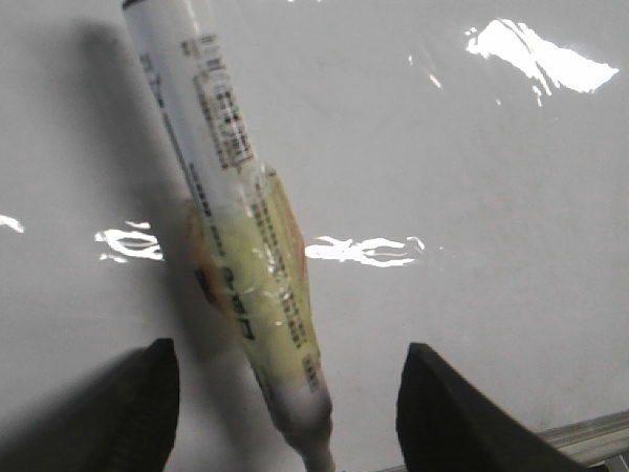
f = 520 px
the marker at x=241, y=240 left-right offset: left: 1.0cm
